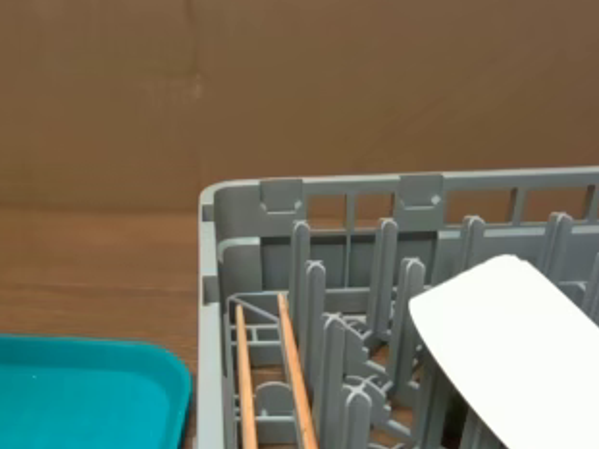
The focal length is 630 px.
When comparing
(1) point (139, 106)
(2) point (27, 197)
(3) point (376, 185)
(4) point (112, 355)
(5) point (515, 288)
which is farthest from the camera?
(2) point (27, 197)

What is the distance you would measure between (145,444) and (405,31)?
39.3cm

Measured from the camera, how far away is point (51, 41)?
22.29 inches

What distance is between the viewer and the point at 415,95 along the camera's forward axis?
0.570 m

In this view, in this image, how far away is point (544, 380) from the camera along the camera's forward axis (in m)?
0.245

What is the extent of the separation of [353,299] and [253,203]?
0.316 ft

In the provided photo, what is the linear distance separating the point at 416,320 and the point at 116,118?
1.352 feet

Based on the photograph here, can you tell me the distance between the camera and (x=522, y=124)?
575 millimetres

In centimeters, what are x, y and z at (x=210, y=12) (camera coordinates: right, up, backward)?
(-7.9, 18.5, -54.9)

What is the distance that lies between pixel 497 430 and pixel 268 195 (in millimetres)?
228

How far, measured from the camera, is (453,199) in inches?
18.12

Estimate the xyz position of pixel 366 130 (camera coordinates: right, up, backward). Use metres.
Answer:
(0.057, 0.084, -0.584)

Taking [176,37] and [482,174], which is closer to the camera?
[482,174]

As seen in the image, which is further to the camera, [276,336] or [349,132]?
[349,132]

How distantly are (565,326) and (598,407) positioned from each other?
0.034 metres

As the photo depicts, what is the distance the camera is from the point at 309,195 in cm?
42.4

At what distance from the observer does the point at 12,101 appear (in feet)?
1.943

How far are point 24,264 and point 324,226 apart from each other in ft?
0.884

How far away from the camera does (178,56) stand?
566 mm

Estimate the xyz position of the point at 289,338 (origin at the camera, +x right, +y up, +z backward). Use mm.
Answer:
(-7, -70, -385)

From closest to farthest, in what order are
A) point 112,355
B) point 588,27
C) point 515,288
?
point 515,288, point 112,355, point 588,27

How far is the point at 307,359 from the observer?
1.212 feet

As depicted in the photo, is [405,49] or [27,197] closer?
[405,49]
